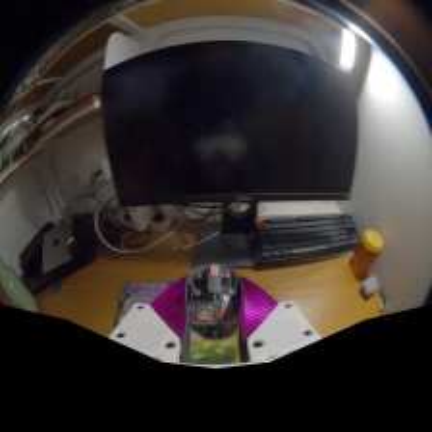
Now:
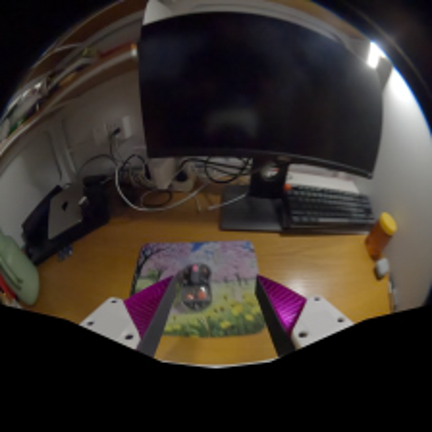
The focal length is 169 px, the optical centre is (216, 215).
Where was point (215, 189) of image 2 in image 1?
[190, 228]
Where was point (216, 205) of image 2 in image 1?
[191, 244]
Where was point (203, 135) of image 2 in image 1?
[164, 184]
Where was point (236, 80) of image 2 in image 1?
[188, 124]
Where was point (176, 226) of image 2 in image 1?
[153, 266]
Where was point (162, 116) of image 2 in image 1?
[127, 167]
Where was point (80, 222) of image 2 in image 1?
[69, 260]
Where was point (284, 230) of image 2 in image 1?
[257, 265]
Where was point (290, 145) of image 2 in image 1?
[249, 183]
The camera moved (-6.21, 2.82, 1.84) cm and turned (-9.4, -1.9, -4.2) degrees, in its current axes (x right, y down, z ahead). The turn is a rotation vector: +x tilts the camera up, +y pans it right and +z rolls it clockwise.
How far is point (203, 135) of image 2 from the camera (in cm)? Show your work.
Same point in image 1: (164, 184)
Lens distortion: too large to triangulate
Depth ≈ 29.0 cm
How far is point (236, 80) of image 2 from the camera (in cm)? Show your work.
Same point in image 1: (188, 124)
Lens distortion: too large to triangulate
Depth ≈ 21.6 cm
